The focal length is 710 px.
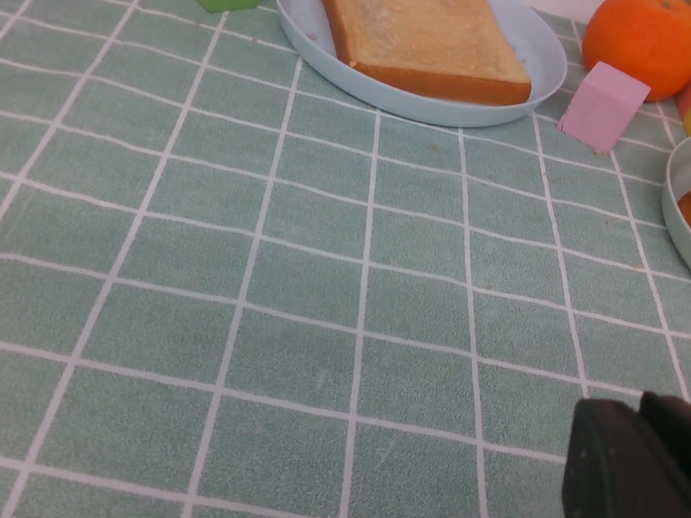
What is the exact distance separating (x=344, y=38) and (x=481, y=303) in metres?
0.178

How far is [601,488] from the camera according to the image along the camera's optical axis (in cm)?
9.6

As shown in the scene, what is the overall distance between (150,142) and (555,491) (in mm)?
228

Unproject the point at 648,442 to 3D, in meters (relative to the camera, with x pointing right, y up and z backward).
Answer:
(0.042, -0.026, -0.098)

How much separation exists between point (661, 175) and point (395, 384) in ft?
0.825

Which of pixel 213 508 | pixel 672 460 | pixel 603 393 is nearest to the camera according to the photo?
pixel 672 460

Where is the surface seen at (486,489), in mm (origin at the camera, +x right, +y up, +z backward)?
(49, -80, -245)

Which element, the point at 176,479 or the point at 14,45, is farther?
the point at 14,45

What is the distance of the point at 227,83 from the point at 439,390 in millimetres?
206

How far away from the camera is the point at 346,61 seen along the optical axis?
0.395 meters

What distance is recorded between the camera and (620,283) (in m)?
0.344

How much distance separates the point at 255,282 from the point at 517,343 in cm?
11.2

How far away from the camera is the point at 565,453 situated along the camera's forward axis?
0.867ft

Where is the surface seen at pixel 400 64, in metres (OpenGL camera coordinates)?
(0.030, 0.107, -0.393)

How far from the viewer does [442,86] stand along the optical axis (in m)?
0.402

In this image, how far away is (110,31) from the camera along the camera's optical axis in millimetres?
387

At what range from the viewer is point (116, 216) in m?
0.292

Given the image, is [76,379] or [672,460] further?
[76,379]

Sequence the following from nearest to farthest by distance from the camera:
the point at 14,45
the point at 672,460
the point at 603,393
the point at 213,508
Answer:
the point at 672,460 < the point at 213,508 < the point at 603,393 < the point at 14,45

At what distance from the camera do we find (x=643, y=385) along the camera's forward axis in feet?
0.983

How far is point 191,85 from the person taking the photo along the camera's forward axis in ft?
1.217

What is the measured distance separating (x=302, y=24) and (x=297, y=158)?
121mm

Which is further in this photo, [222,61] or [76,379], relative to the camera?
[222,61]
